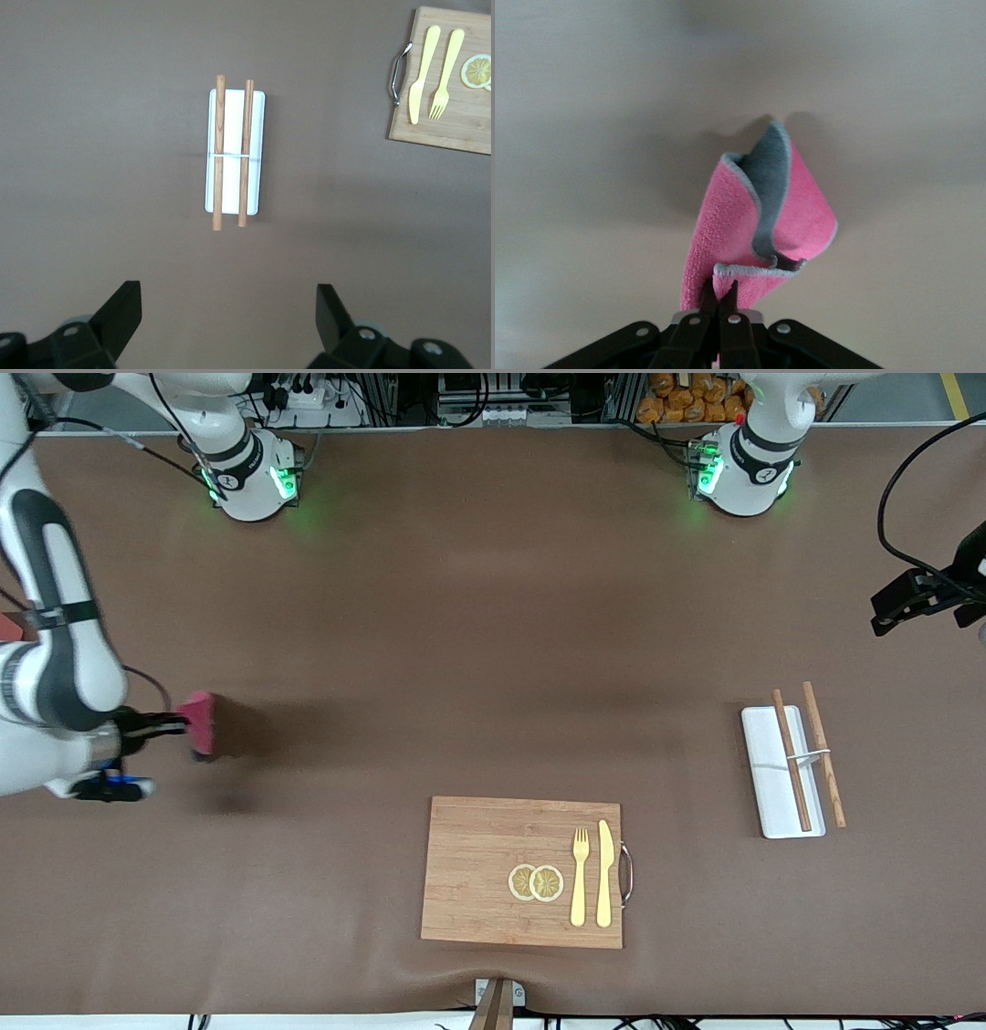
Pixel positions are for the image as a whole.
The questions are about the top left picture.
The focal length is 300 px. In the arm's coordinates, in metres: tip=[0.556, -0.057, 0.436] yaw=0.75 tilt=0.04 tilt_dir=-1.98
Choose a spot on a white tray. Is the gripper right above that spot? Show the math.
White tray: at (259, 147)
Going straight down, the gripper lands at: (249, 197)
Error right in the image ≈ 0.019 m
Error up in the image ≈ 0.097 m
Image right, in the arm's axes = (cos(yaw), sin(yaw)) = (cos(0.75), sin(0.75)) = (0.732, 0.682)
Image up, in the arm's axes = (-sin(yaw), cos(yaw)) = (-0.682, 0.732)
Move = error right · image right + error up · image up = 0.019 · (0.732, 0.682) + 0.097 · (-0.682, 0.732) = (-0.052, 0.084) m
Goal = tip + move = (0.556, -0.057) + (-0.052, 0.084) = (0.504, 0.027) m
Distance to move = √((-0.052)² + 0.084²) = 0.099 m
Lined up (within 0.02 m)? 0.099 ≥ 0.02, so no
